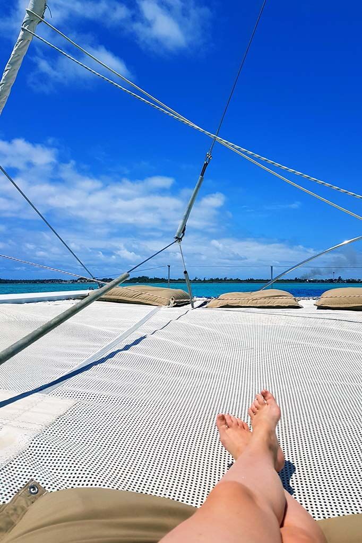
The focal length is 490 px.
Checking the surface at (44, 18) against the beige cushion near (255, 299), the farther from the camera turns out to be the beige cushion near (255, 299).
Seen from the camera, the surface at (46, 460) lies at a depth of 1.5 meters.
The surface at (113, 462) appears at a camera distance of 1.5 meters.
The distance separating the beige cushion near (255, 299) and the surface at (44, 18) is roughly 2.8 meters.
